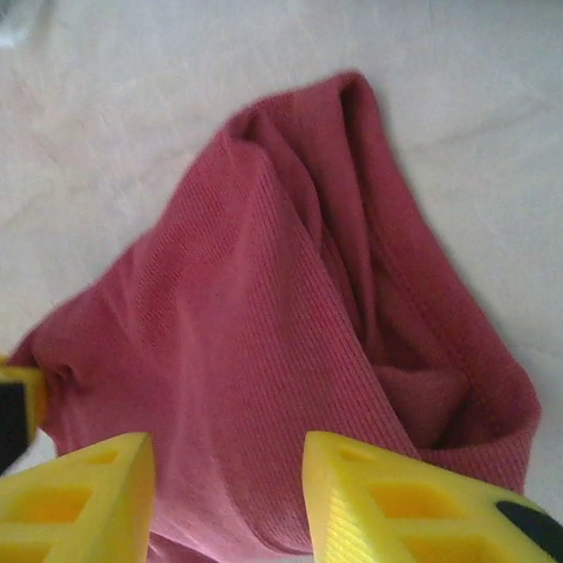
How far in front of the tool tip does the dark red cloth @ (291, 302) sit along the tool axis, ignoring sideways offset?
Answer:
Something like 0.058 meters.
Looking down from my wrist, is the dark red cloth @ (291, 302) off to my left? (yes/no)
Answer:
No
